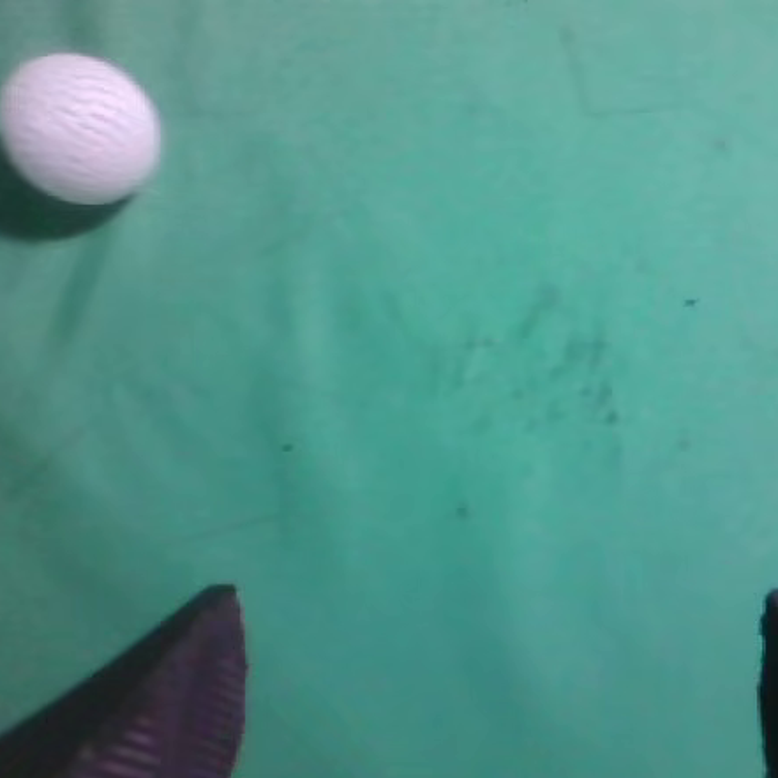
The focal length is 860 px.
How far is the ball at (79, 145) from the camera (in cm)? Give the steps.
Real span: about 3.9 cm
Edges: (79, 55), (79, 203)
Span in pixels = 203 - 55 = 148 px
Depth = focal length * real span / span in pixels = 860 * 3.9 / 148 = 22.7 cm
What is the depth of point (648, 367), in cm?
26.0
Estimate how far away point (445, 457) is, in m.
0.252
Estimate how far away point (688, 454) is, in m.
0.254
